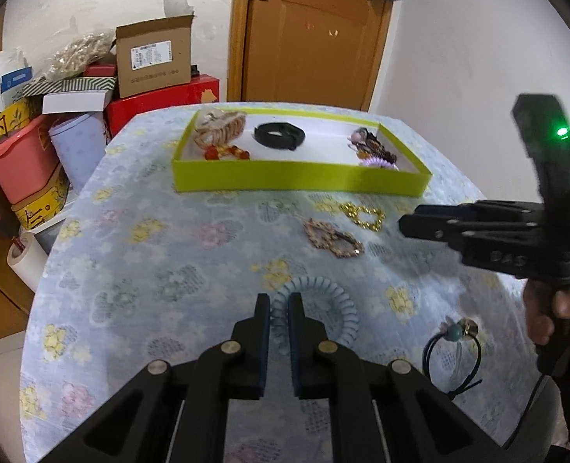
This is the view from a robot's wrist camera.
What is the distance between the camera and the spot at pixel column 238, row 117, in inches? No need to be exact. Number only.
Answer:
11
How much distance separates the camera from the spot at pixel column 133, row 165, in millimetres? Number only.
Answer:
235
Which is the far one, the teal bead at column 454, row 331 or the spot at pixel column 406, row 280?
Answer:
spot at pixel column 406, row 280
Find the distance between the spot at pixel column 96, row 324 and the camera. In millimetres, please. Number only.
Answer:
111
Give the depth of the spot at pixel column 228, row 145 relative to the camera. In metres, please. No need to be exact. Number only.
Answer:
0.28
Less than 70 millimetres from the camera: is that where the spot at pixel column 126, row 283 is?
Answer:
nope
